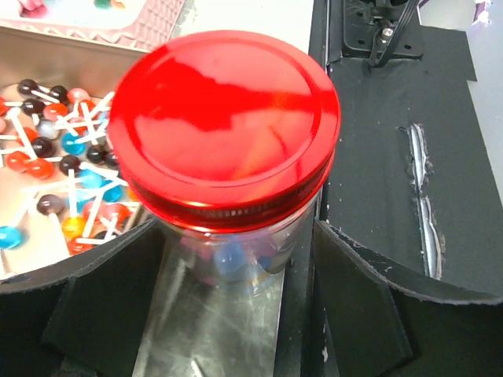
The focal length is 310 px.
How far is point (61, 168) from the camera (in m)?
0.203
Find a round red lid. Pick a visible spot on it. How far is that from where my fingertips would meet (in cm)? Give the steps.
Where the fingertips would meet: pixel (238, 227), depth: about 14.9 cm
Round red lid: pixel (224, 126), depth: about 8.2 cm
Ahead = object depth - fingertip depth = 8.2 - 14.9 = -6.7 cm
Right of the fingertips: about -0.1 cm
Down from the fingertips: about -3.5 cm
Distance = sqrt(ahead^2 + right^2 + down^2) = sqrt((-6.7)^2 + (-0.1)^2 + (-3.5)^2) = 7.6 cm
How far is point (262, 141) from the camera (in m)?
0.080
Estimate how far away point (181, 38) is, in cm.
9.7
